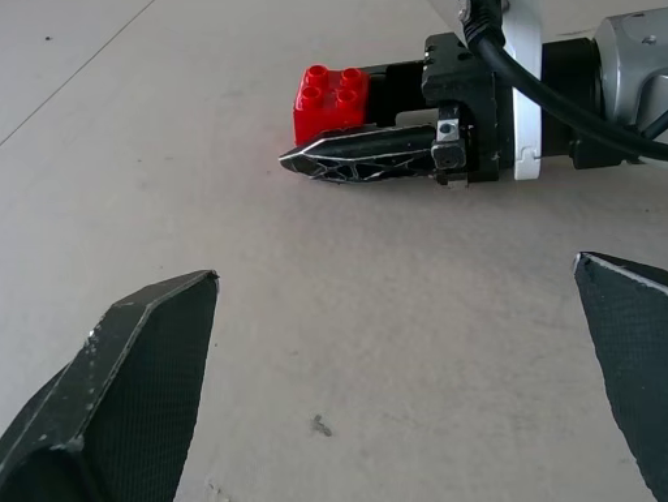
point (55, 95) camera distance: 315 mm.
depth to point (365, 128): 229 mm.
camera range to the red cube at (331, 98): 235 mm.
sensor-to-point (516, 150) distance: 201 mm.
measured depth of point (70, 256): 236 mm.
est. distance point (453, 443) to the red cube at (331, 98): 155 mm.
